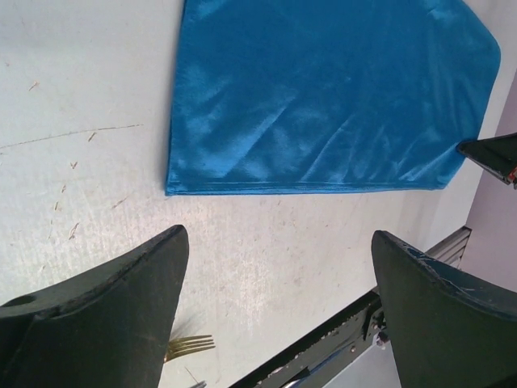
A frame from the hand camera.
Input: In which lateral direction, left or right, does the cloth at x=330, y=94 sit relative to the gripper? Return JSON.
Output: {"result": "right"}
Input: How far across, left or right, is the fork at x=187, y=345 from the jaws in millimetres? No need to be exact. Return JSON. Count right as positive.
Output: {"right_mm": -83}
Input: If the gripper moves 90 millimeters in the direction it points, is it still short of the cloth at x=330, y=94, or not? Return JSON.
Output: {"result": true}
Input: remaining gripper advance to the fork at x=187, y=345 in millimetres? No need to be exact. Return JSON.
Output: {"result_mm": 13}
